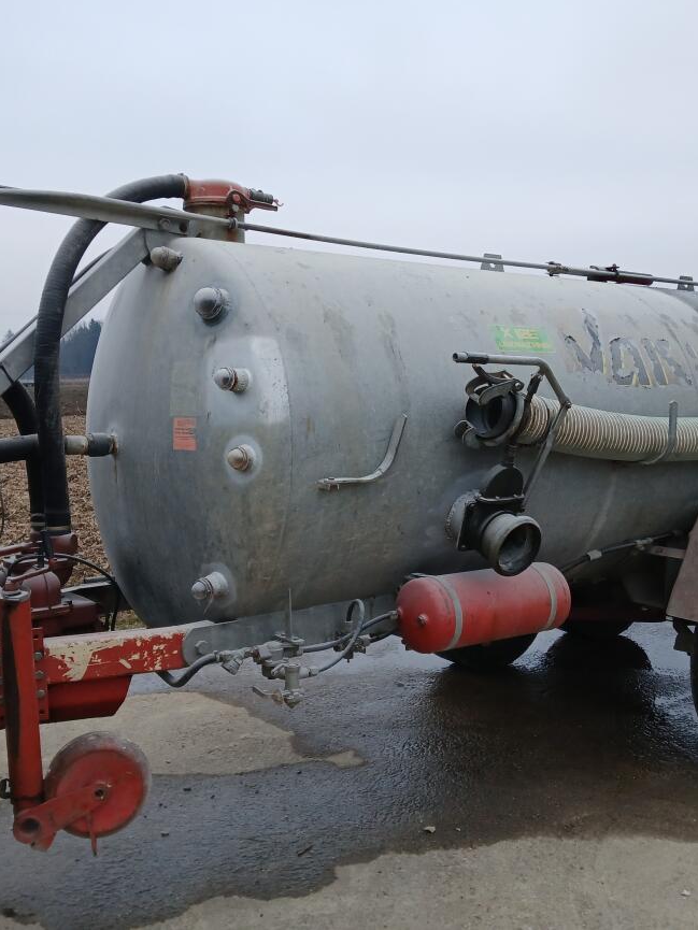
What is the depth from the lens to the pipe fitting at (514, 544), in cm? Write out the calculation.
Opposite edges: (510, 512), (510, 576)
Real size parallel to the image plane ≈ 22.3 cm
Size in pixels = 576 − 512 = 64 px
Focal length ≈ 970 px
Distance from the camera = focal length × real size ÷ size in pixels = 970 × 22.3 ÷ 64 = 338.0 cm
